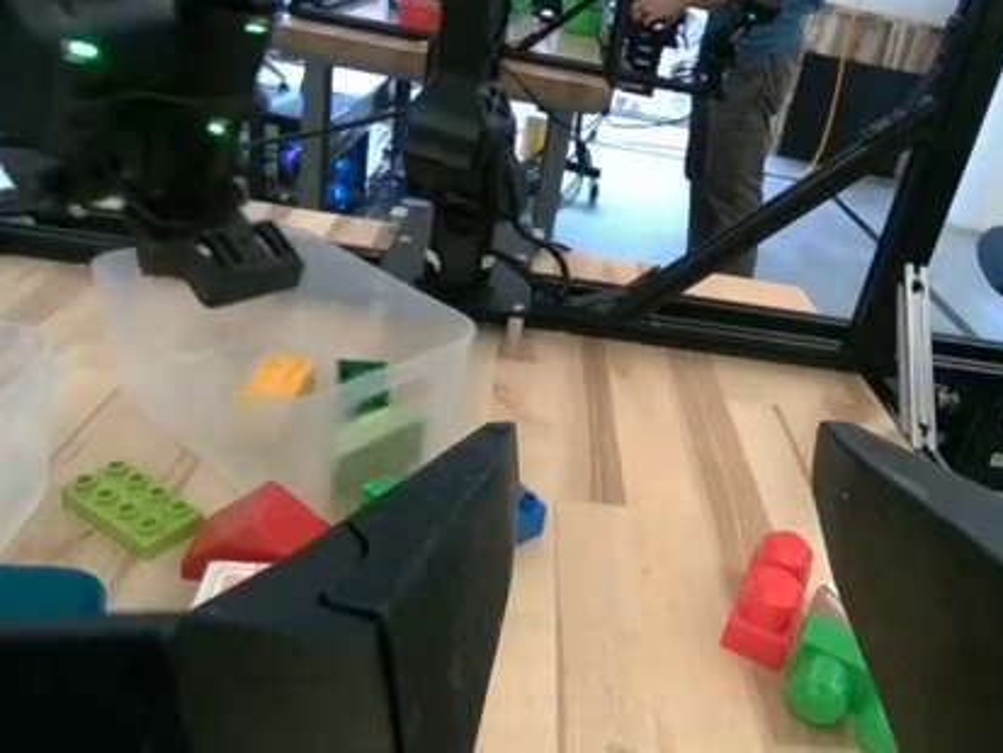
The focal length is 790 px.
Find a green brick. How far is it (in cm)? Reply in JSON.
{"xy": [112, 496], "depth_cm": 38.4}
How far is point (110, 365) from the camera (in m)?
0.498
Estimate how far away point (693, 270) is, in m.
0.646
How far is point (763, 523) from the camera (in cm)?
48.1
